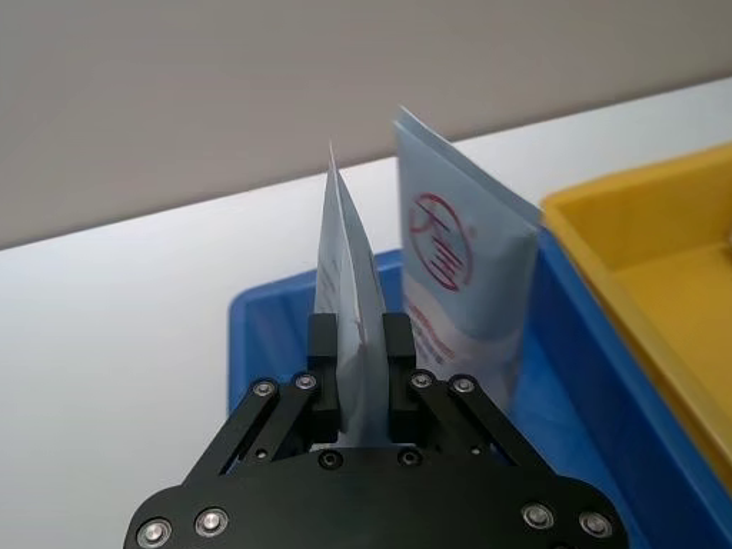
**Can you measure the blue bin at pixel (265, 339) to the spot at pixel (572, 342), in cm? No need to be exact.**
16 centimeters

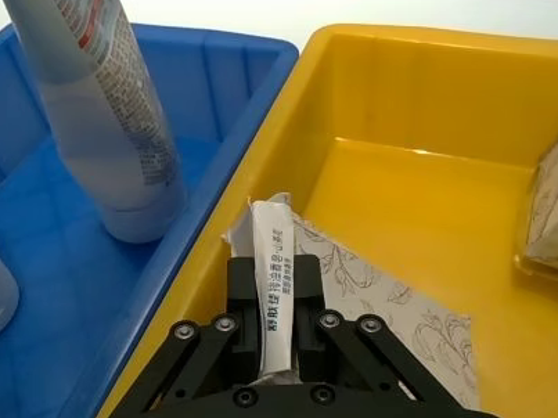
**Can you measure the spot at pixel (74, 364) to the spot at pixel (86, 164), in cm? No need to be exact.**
9 centimeters

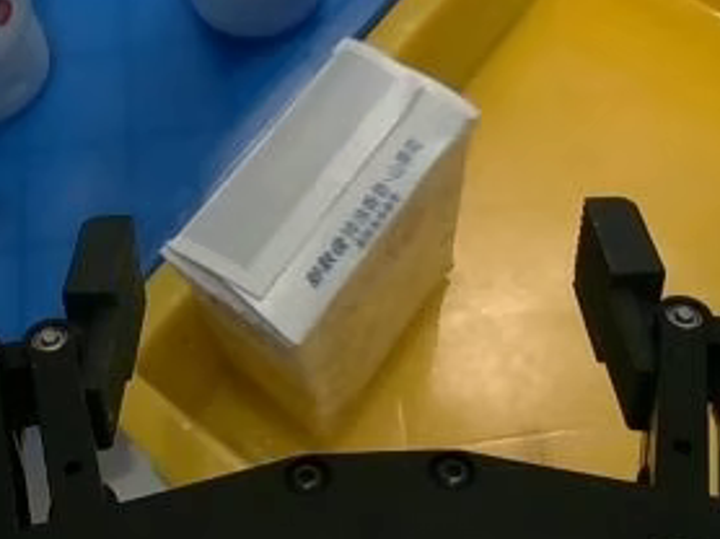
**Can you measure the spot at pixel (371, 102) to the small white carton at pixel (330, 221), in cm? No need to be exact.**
3 centimeters

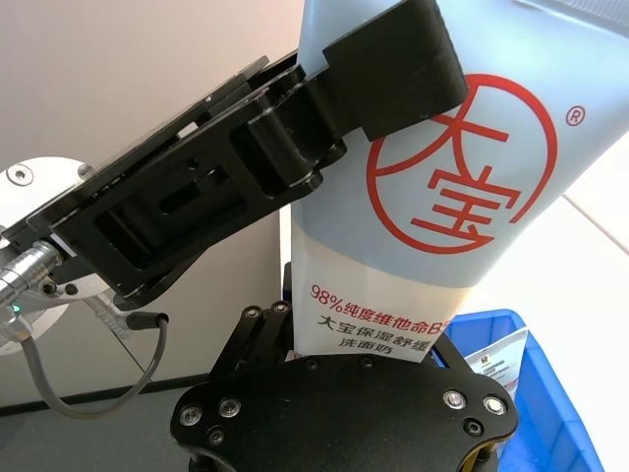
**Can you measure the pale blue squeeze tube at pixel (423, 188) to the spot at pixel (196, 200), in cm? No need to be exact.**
5 centimeters

